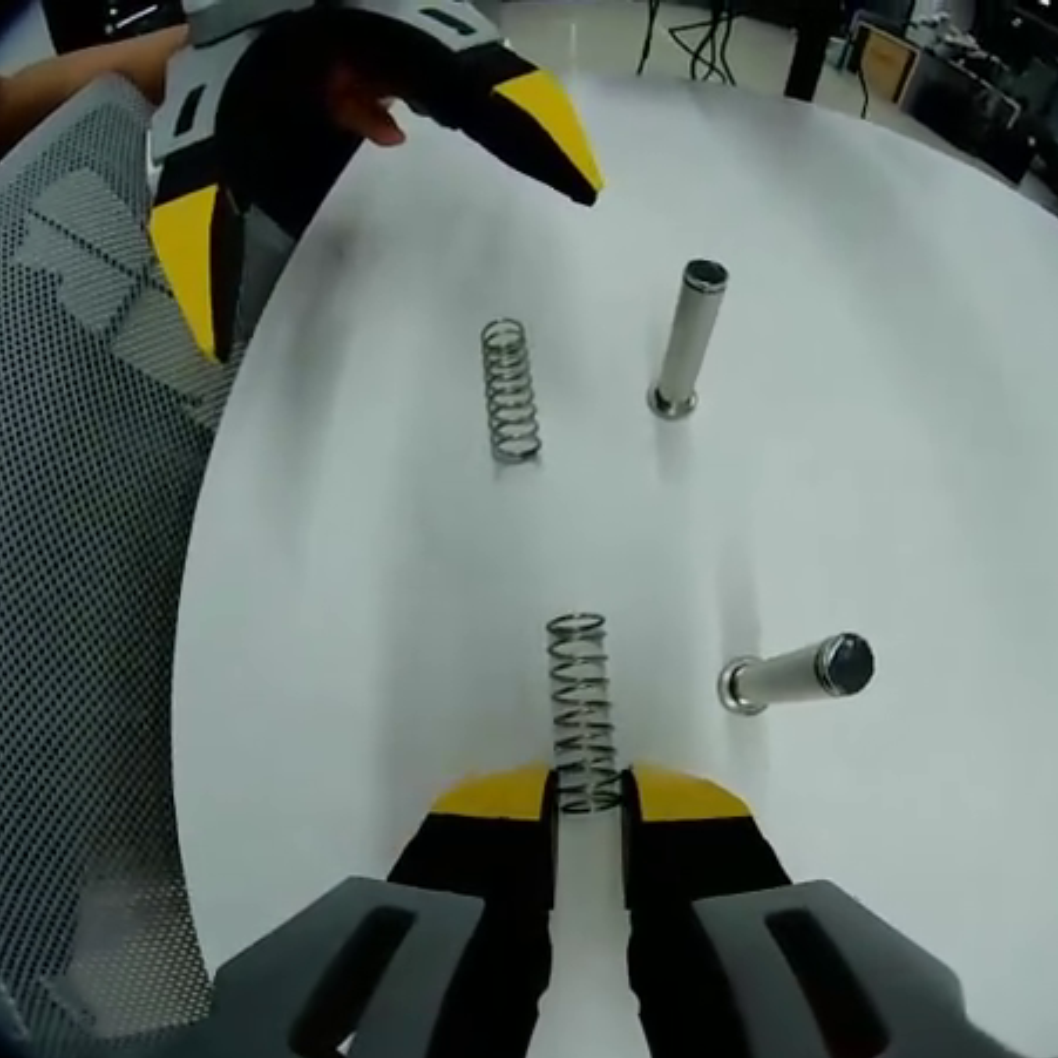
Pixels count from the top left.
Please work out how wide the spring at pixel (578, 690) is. 1.6 cm.
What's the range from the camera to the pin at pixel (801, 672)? 8.4 cm.
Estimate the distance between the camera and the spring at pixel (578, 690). 13.0 cm.
